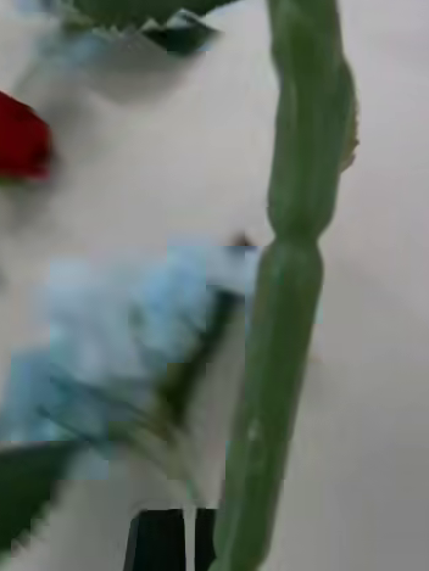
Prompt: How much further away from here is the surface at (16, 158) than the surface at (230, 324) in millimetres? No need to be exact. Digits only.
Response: 54

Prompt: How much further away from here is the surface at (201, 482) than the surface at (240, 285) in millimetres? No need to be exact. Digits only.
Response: 34

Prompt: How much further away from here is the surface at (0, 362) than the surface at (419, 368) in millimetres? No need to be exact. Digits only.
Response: 105

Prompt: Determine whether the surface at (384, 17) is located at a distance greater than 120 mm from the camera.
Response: yes

